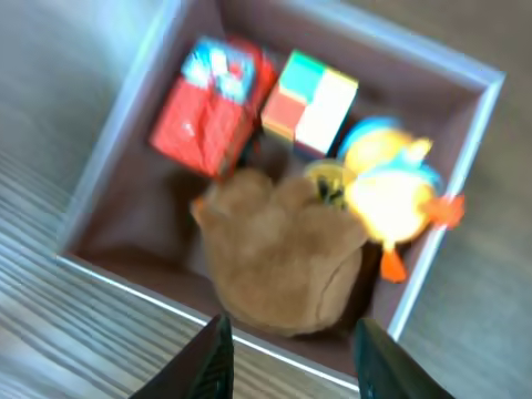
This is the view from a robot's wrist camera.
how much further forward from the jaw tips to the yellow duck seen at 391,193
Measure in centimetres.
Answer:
About 12.2 centimetres
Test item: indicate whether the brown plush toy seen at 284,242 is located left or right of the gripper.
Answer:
Left
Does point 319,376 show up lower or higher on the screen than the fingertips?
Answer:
Lower
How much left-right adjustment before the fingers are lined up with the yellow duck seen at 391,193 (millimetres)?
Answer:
52 millimetres right
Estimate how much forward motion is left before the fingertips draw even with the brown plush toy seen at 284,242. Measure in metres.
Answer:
About 0.106 metres
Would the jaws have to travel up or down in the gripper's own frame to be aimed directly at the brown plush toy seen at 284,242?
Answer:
Down
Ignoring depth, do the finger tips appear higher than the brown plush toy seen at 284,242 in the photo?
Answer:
No
